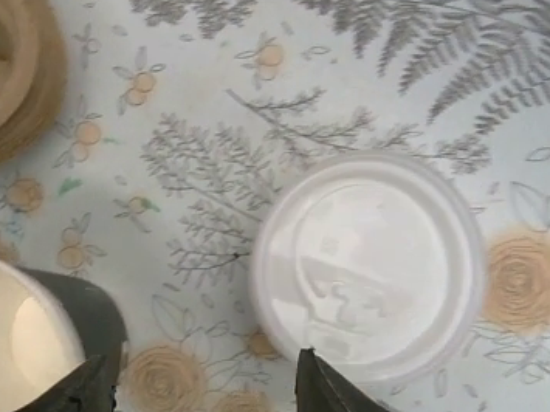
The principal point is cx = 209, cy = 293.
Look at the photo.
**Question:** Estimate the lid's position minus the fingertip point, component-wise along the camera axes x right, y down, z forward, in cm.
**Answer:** (6.4, -3.6, 9.1)

